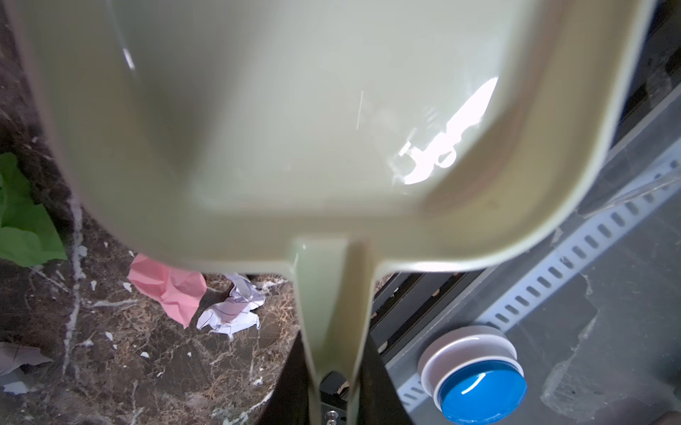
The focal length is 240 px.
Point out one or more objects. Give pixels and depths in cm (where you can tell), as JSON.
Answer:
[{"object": "dark brown marble table", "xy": [128, 367], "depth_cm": 21.1}, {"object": "white scrap", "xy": [232, 309], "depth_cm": 17.6}, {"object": "bright green scrap", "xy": [22, 220]}, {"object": "pink crumpled paper scrap", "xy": [169, 290], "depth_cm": 15.0}, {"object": "pale green plastic dustpan", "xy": [294, 128]}]

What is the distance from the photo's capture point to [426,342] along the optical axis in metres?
0.217

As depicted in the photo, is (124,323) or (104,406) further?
(104,406)

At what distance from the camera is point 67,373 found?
0.686ft

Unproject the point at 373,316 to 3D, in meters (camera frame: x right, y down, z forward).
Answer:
(0.034, 0.090, 0.206)

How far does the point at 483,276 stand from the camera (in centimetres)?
19.3

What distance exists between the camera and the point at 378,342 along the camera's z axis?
217 mm

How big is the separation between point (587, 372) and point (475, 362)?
0.168 m

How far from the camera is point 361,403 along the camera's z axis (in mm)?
66

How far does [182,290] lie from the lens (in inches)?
6.19

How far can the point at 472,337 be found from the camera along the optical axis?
0.659ft

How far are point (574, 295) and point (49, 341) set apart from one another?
0.441 metres

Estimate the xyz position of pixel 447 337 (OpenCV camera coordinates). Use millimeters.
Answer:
(99, 108, 208)

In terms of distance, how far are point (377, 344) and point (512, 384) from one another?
0.108m

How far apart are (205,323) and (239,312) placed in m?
0.027

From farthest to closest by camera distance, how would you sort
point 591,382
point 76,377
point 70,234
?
1. point 591,382
2. point 76,377
3. point 70,234

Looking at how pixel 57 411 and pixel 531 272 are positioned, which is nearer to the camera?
pixel 531 272

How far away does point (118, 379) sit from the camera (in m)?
0.216
